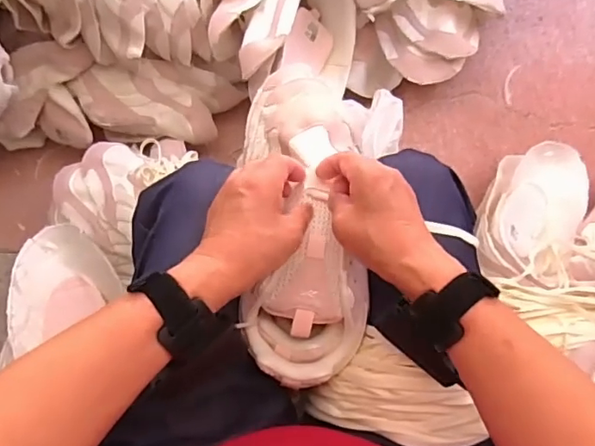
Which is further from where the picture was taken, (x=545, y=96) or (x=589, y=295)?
(x=545, y=96)

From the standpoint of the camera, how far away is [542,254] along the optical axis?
2.629 ft

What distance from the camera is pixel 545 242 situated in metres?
0.803

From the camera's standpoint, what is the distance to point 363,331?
45.4 cm

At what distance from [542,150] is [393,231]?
563 millimetres

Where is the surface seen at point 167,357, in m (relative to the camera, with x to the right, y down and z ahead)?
(-0.081, 0.084, 0.330)

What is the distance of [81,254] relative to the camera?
0.669m

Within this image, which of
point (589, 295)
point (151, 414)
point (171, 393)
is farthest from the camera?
point (589, 295)

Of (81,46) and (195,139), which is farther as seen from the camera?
(195,139)

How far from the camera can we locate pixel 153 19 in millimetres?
716

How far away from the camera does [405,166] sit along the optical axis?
1.587ft

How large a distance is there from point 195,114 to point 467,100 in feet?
1.504

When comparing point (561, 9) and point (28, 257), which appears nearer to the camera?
point (28, 257)

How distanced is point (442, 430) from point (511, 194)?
1.585 ft

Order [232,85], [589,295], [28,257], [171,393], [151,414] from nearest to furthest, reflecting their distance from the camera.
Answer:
[171,393]
[151,414]
[28,257]
[589,295]
[232,85]

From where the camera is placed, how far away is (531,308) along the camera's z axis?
74.1 centimetres

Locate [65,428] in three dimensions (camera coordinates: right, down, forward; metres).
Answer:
(-0.123, 0.109, 0.282)

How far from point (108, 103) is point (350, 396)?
22.90 inches

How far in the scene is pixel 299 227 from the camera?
15.56 inches

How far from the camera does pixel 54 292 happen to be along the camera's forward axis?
690mm

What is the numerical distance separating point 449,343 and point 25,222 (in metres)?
0.805

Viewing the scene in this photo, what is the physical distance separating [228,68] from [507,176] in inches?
17.98

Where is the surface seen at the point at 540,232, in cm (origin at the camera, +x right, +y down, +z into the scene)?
(37.5, 1.6, 81.2)
